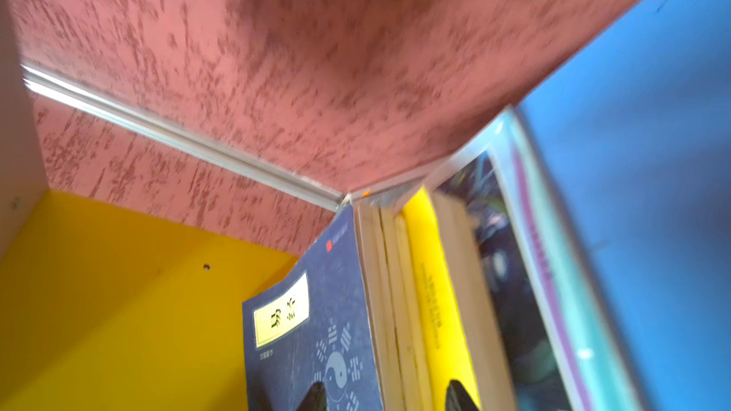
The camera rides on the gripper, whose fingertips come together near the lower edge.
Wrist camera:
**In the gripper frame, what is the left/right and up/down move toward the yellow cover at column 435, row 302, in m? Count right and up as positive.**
[0.032, -0.020]

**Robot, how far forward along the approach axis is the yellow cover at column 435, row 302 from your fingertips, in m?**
0.068

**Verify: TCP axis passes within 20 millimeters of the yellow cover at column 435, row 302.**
no

